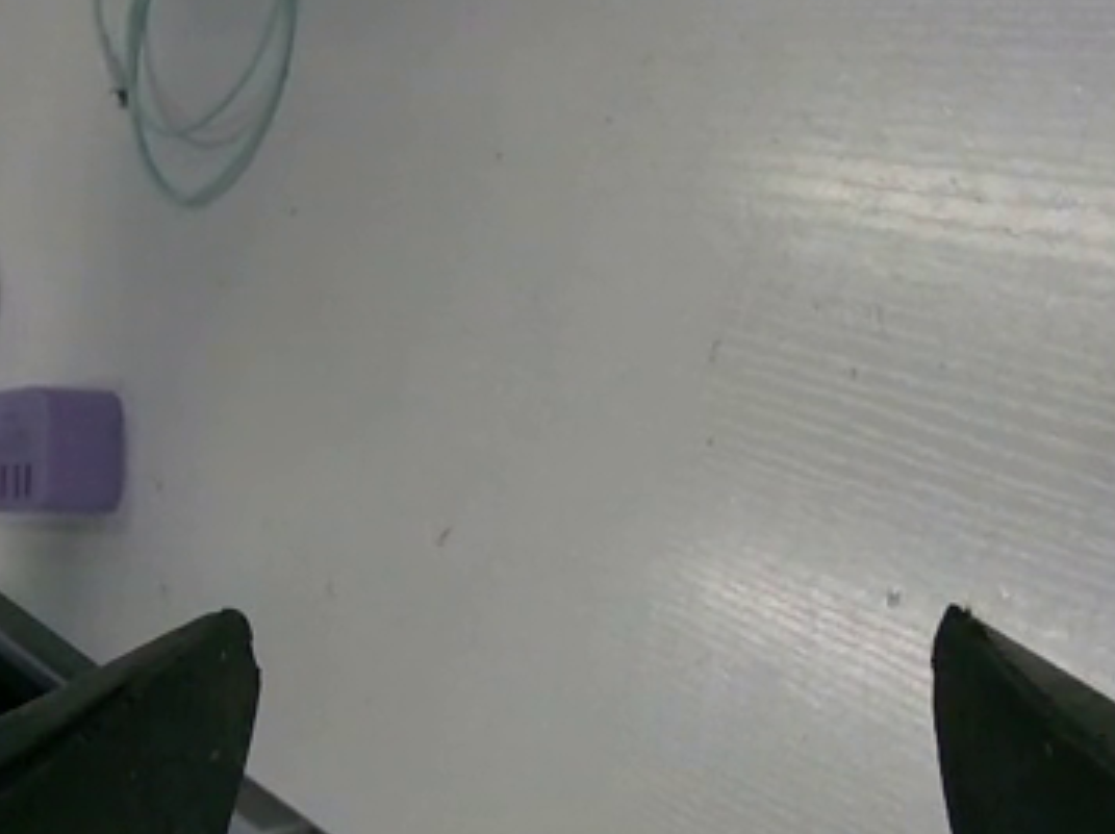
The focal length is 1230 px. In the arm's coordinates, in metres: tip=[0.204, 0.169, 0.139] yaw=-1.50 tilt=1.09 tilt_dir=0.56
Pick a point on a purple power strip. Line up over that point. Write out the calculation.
Purple power strip: at (20, 448)
Going straight down, the gripper lands at: (1040, 591)
Offset right in the picture ~ -0.392 m
Offset up in the picture ~ 0.040 m
Picture right, in the arm's axes = (cos(yaw), sin(yaw)) = (cos(-1.50), sin(-1.50)) = (0.071, -0.997)
Picture up, in the arm's axes = (-sin(yaw), cos(yaw)) = (0.997, 0.071)
Move = offset right * picture right + offset up * picture up = -0.392 * (0.071, -0.997) + 0.040 * (0.997, 0.071) = (0.012, 0.394) m
Target = tip + move = (0.204, 0.169) + (0.012, 0.394) = (0.216, 0.563) m
Length of the move = sqrt(0.012**2 + 0.394**2) = 0.394 m
Lined up to begin with (within 0.02 m)? 0.394 >= 0.02, so no
